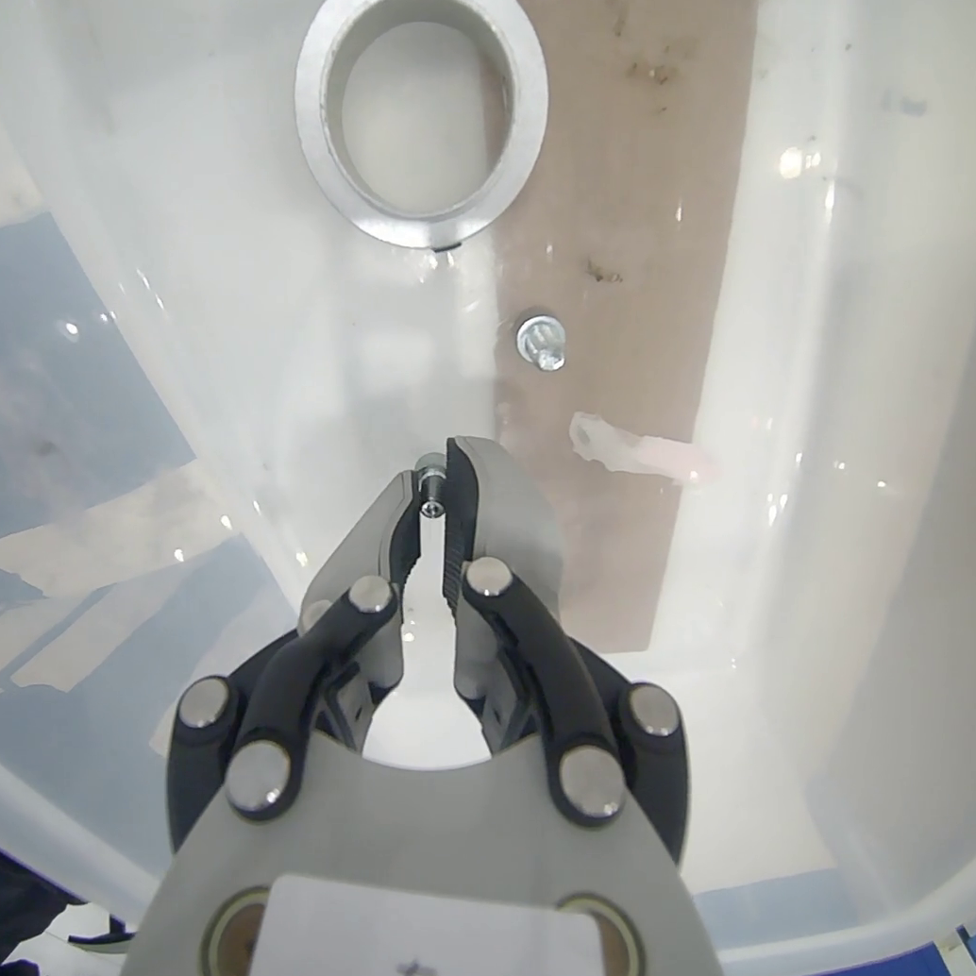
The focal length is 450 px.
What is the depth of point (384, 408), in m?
0.134
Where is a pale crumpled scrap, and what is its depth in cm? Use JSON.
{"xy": [641, 452], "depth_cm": 14.2}
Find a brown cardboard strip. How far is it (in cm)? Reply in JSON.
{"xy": [630, 276], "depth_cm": 11.6}
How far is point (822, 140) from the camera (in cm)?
10.0
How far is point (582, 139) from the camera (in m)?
0.100
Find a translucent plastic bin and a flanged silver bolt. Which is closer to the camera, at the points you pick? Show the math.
Translucent plastic bin: at (840, 463), depth ≈ 14.5 cm
Flanged silver bolt: at (541, 342), depth ≈ 12.1 cm
Compare the depths: 12.1 < 14.5
Closer to the camera: flanged silver bolt
